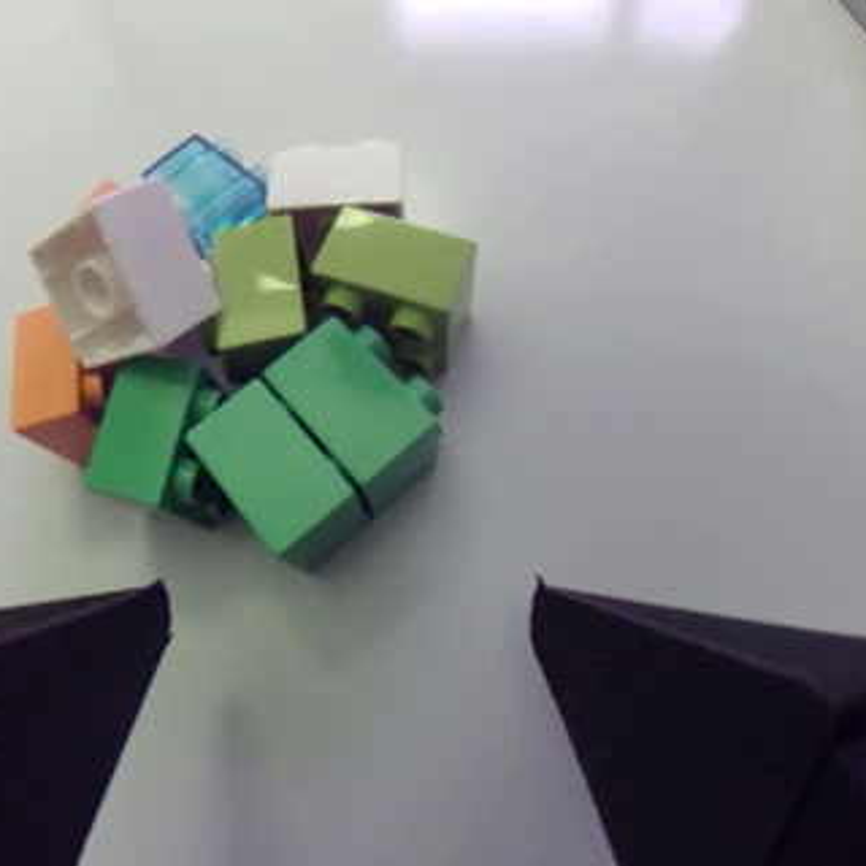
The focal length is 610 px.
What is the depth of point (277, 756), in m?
0.129
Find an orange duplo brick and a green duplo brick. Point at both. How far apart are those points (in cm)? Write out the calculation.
Orange duplo brick: pixel (52, 380), depth ≈ 12.9 cm
Green duplo brick: pixel (363, 409), depth ≈ 11.7 cm
Gap across the image ≈ 7.1 cm
Depth gap = 12.9 - 11.7 = 1.2 cm
Straight-line distance = √(gap across the image² + depth gap²) = √(7.1² + 1.2²) = 7.2 cm
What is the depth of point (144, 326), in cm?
11.3
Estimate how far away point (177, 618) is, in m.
0.141
